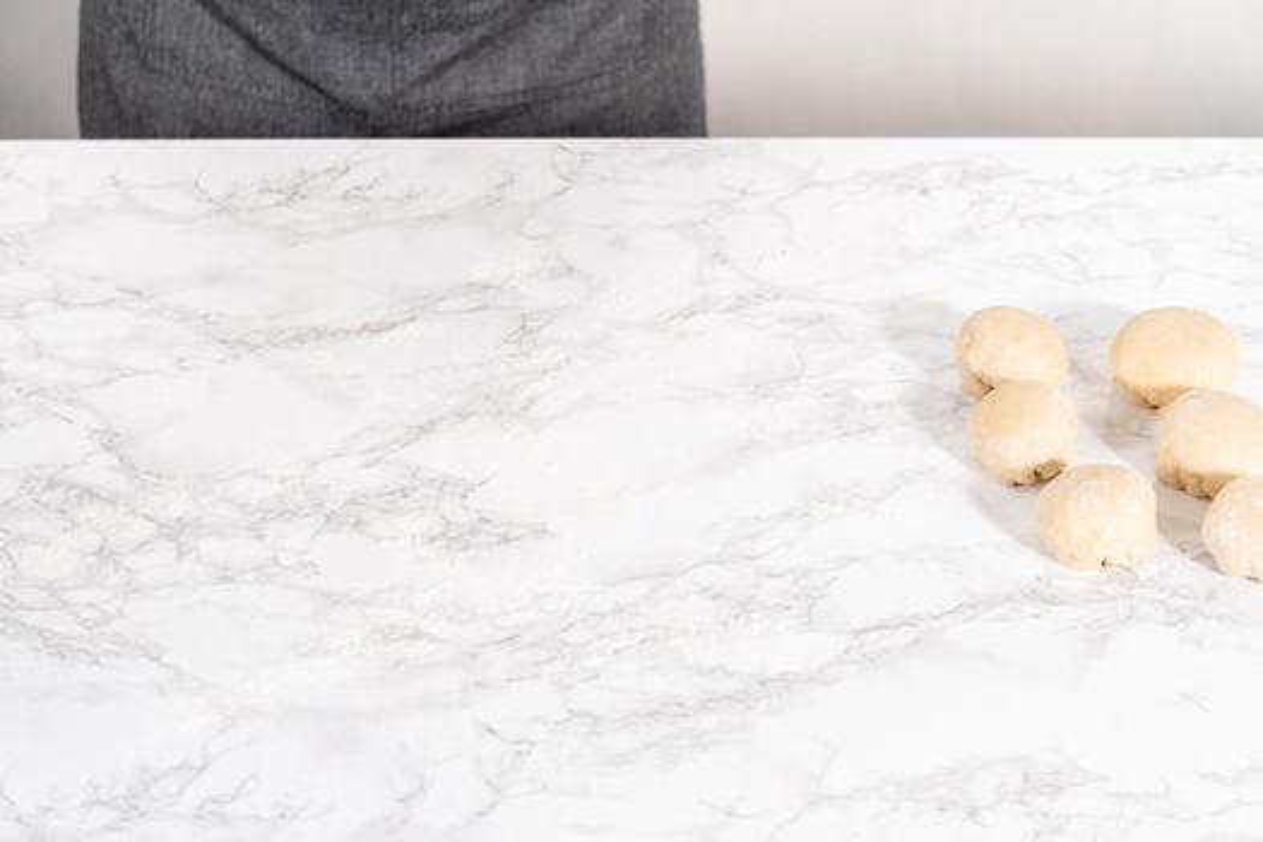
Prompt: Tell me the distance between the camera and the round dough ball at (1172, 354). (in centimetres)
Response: 188 centimeters

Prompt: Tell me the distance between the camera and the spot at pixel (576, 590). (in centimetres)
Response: 177 centimeters

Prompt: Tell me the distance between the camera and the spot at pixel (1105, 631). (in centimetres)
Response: 174 centimeters

